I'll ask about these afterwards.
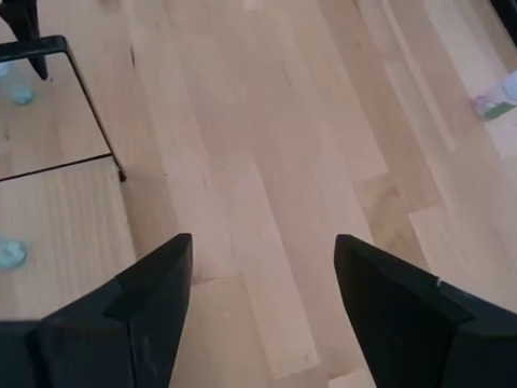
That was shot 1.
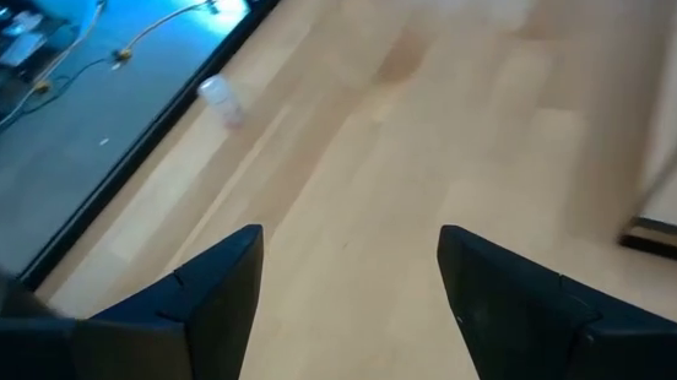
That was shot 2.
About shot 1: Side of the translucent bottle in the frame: left.
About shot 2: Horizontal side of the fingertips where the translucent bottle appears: left
